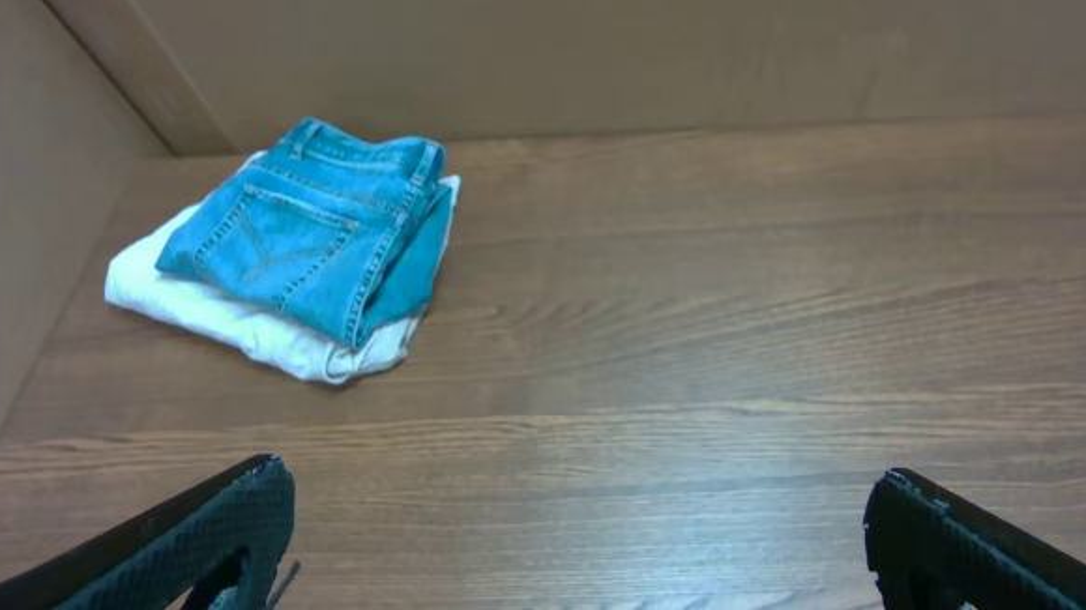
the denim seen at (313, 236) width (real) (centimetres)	24.0
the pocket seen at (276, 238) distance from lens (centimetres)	60.5
